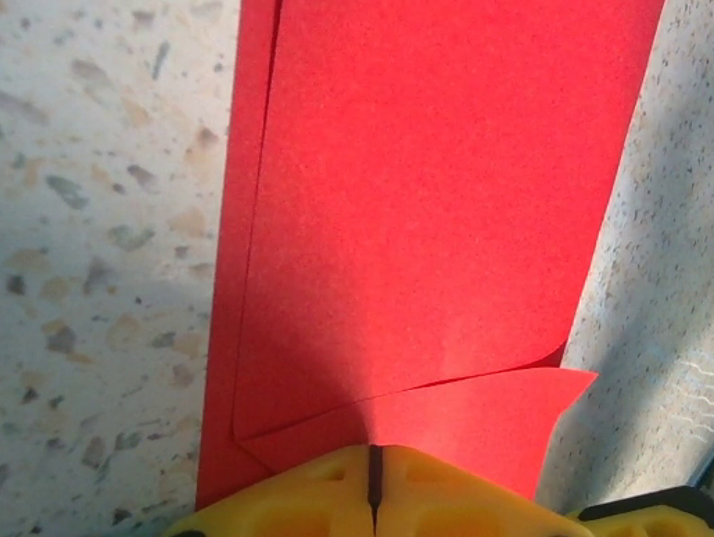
The straight-line distance between pixel (413, 207) and the paper seen at (437, 194) is 0.6 cm.
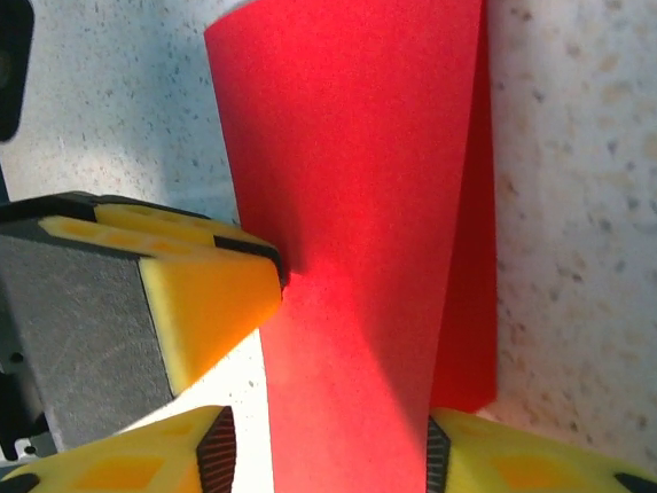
The straight-line distance between the sheet seen at (349, 210) and pixel (510, 198) is 4.1 cm.
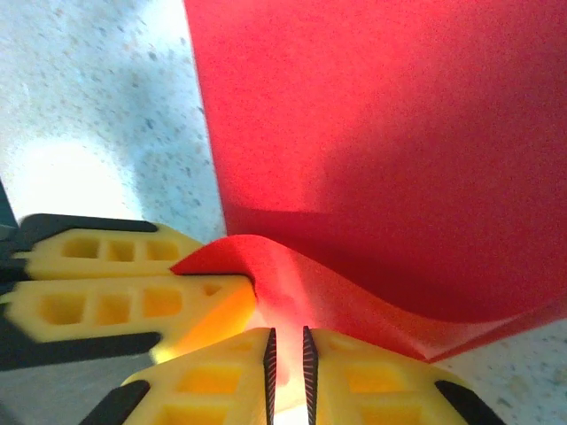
The straight-line distance between pixel (55, 76) and the paper seen at (380, 134) is 21.2 cm.
